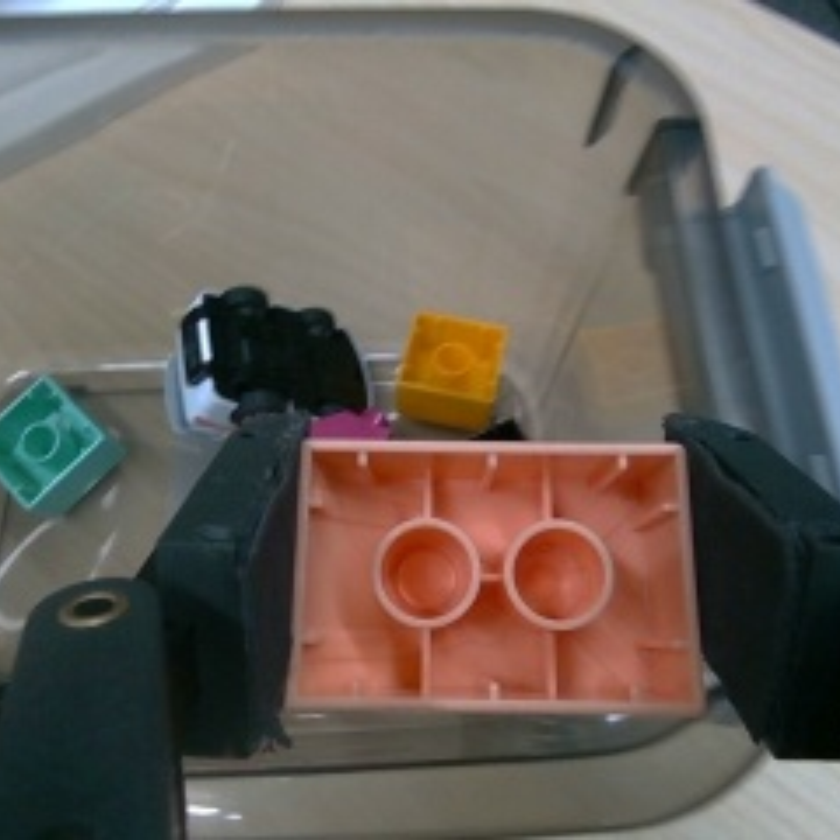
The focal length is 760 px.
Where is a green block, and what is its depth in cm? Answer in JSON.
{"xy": [43, 446], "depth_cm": 24.5}
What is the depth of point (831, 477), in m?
0.14
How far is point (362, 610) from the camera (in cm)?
8.5
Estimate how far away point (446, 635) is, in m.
0.08
